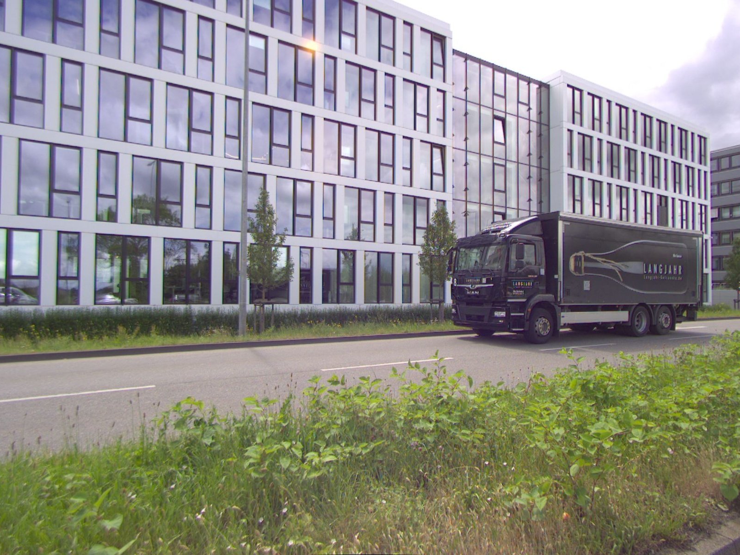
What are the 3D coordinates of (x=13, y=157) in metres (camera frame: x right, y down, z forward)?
(-14.27, -4.64, 18.27)

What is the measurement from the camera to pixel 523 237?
11.9 meters

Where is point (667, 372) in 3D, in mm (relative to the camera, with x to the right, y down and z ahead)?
(3465, 1063, 5297)

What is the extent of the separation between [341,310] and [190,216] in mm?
8832

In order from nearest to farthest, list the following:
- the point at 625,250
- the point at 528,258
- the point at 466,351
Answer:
the point at 466,351, the point at 528,258, the point at 625,250

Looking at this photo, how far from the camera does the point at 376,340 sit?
11624 mm

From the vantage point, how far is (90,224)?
771 inches

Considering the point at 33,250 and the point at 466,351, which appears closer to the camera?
the point at 466,351

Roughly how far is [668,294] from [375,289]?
1556cm

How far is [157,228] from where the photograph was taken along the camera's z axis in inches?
824

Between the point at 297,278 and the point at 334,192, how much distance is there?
513 centimetres

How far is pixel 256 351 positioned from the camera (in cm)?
968

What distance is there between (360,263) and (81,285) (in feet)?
45.1

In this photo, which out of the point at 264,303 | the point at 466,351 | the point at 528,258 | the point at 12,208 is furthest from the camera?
the point at 264,303

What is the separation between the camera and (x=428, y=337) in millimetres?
12380

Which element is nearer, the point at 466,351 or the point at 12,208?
the point at 466,351

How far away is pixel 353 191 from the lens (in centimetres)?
2838

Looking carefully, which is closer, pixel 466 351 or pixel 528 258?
pixel 466 351

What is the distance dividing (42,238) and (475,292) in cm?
1752

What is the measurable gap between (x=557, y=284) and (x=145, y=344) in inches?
418

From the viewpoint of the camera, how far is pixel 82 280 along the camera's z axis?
19360mm

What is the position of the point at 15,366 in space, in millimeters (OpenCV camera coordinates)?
(-6125, 1491, 7856)

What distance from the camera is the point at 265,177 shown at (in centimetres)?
2370
